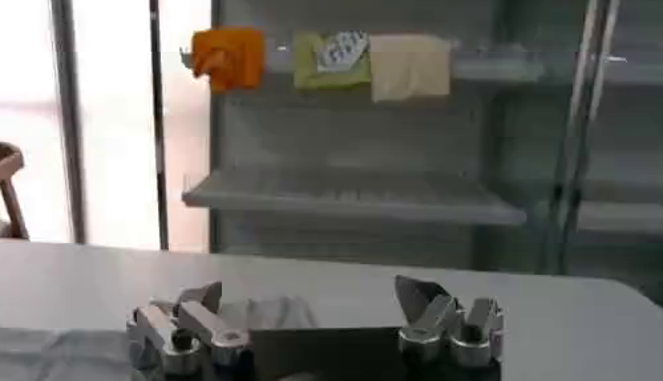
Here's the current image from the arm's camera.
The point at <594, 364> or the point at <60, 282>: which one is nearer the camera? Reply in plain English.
The point at <594, 364> is closer.
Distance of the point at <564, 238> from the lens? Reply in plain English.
106.0cm.
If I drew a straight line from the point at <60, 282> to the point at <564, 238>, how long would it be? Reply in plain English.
103.1cm
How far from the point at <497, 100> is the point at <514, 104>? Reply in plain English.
~5.6cm
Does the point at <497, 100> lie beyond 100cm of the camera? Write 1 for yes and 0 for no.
1
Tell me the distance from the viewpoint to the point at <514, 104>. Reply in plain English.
139.0cm.
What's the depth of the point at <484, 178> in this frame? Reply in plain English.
146.6cm or so.
